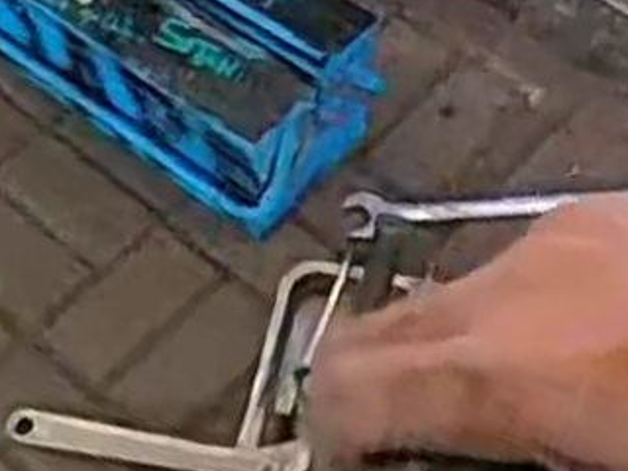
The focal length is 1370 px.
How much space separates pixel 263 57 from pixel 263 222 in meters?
0.19

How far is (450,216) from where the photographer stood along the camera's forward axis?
161.0 cm

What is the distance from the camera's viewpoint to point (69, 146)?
5.484 feet

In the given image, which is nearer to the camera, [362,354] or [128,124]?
[362,354]

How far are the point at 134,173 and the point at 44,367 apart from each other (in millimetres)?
265

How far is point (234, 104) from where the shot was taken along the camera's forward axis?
1495mm

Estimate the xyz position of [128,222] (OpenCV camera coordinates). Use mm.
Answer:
(-220, -15, 1610)

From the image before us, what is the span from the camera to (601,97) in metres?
1.66

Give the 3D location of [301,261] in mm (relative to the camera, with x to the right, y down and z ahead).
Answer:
(-15, 30, 1562)

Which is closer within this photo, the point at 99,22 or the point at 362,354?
the point at 362,354

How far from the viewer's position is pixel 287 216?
1551mm

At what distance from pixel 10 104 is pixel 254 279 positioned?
39.5 centimetres

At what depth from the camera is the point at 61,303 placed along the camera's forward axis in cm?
156.1

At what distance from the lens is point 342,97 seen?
1515mm

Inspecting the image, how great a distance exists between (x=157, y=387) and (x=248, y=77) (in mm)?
353

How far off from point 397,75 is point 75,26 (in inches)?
17.72

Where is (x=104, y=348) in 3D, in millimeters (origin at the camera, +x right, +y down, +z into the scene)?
(-233, 126, 1523)

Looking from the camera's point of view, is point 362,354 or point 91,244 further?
point 91,244

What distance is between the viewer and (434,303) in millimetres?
275

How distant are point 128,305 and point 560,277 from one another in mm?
1313

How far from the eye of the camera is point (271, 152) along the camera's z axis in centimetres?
146.3
